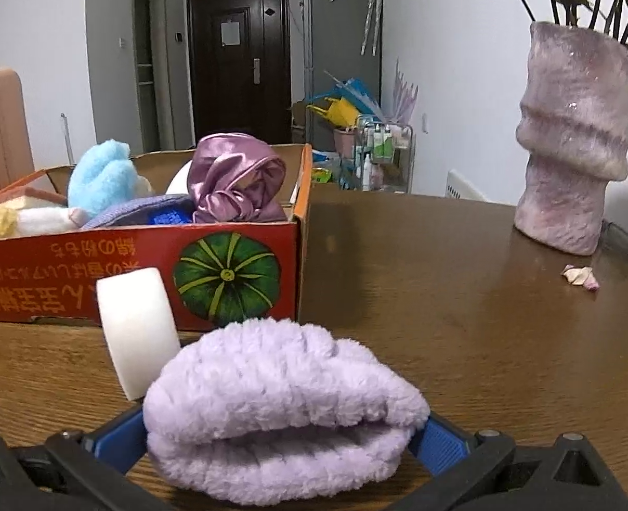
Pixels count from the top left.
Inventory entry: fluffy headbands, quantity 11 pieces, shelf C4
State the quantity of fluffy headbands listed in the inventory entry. 11 pieces
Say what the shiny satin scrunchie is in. The red cardboard box.
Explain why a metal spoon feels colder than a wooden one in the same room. Metal conducts heat away from your hand faster than wood does.
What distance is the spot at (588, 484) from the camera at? Approx. 6.0 centimeters.
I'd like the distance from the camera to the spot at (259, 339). Approx. 12.3 centimeters.
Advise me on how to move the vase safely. Grip it gently and keep it upright.
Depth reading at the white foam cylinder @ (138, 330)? Approx. 14.5 centimeters.
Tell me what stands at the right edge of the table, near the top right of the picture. It is a mottled pinkish vase with an uneven, folded shape and dark stems in it.
